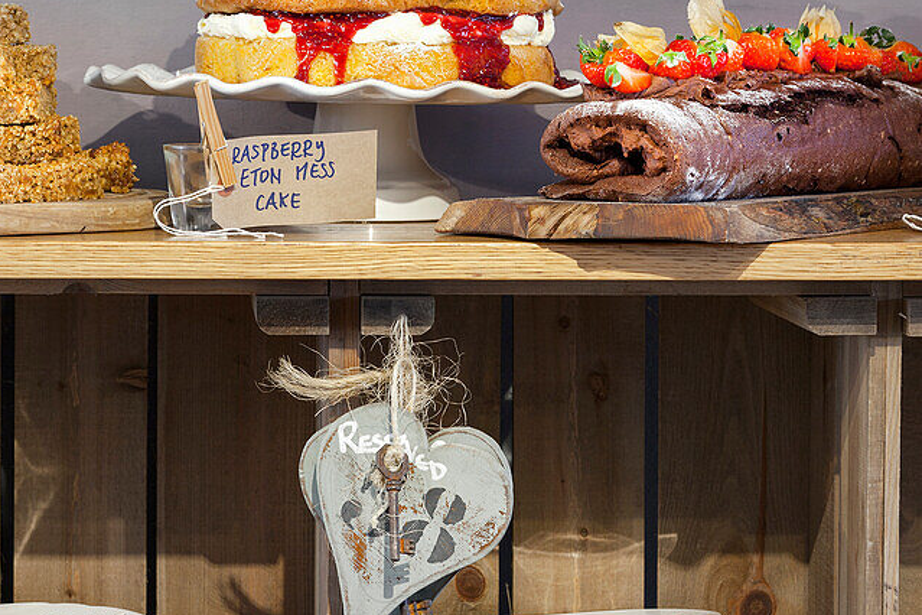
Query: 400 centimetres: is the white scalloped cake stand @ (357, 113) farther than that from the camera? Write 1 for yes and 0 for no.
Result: 0
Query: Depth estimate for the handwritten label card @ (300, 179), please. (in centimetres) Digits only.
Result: 132.7
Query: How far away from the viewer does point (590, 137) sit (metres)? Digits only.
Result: 1.306
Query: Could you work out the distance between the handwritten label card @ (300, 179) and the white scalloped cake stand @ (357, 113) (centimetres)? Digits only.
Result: 12.3
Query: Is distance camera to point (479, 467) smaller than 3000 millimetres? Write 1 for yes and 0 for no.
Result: 1
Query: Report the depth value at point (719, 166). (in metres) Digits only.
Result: 1.283
